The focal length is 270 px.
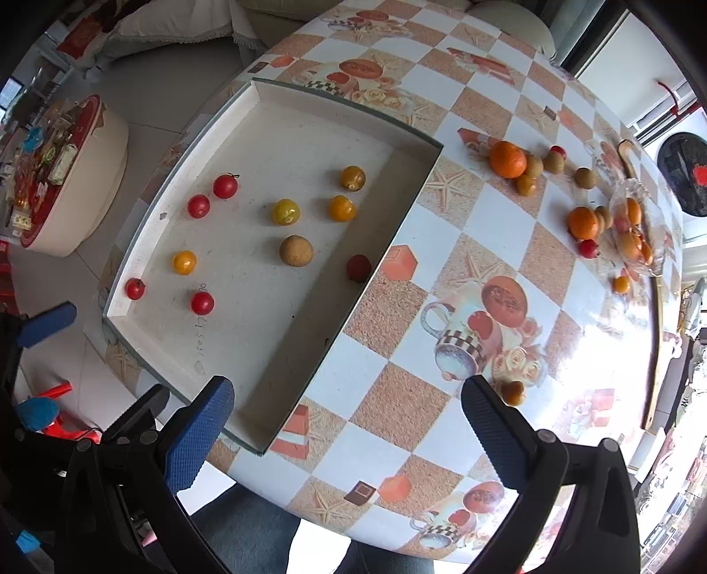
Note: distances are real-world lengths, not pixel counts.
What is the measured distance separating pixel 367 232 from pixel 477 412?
16.4 centimetres

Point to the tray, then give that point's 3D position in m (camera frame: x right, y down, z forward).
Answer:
[248,437], at (-0.080, 0.110, 0.189)

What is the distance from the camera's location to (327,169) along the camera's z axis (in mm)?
220

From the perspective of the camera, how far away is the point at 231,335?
21.3 cm

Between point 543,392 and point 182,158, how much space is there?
0.413 m

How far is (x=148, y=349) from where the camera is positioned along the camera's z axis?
0.674ft

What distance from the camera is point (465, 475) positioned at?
204mm

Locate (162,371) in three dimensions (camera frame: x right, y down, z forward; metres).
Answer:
(-0.162, 0.061, 0.193)

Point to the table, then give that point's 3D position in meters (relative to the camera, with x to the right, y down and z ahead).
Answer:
[486, 230], at (0.126, -0.064, 0.217)

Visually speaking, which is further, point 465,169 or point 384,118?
point 465,169

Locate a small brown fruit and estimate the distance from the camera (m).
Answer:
(514, 393), 0.192 m

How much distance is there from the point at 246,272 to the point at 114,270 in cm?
18.7

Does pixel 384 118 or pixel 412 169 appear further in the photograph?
pixel 412 169

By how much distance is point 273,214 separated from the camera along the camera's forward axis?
0.204m

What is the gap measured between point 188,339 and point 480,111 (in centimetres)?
38.6

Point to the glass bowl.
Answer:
[636,230]

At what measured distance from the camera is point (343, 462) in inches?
8.21

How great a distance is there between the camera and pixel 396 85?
228 millimetres

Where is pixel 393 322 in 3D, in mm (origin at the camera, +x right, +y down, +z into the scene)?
(38, 17, 216)

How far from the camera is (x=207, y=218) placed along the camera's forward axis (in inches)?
8.67
